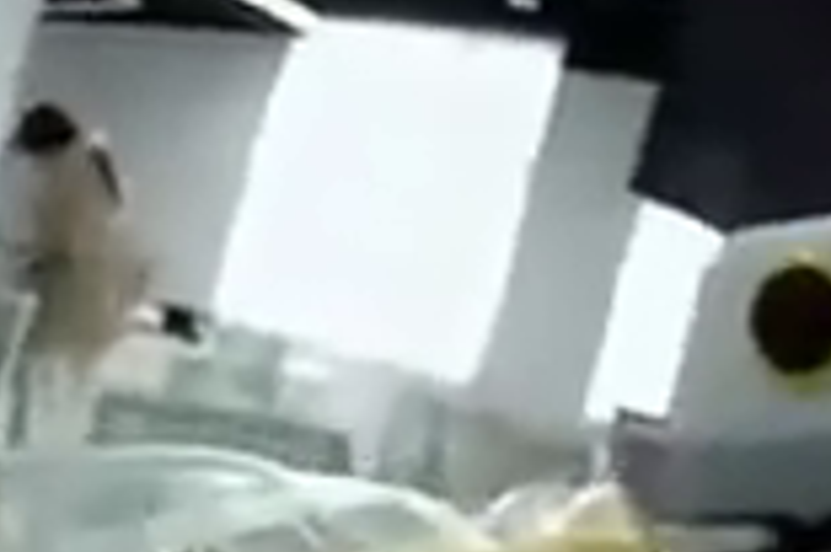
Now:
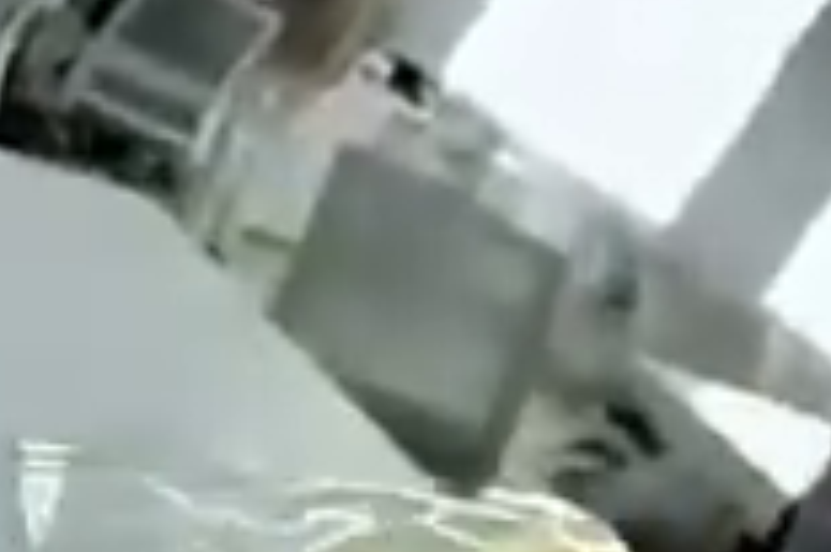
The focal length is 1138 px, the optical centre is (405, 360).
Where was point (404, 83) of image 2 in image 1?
[178, 325]
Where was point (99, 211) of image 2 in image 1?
out of view
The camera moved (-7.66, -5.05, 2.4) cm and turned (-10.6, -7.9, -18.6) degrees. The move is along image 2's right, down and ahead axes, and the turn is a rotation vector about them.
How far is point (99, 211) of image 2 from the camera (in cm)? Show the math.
In image 1: out of view, so can't triangulate
Estimated depth ≈ 119.5 cm
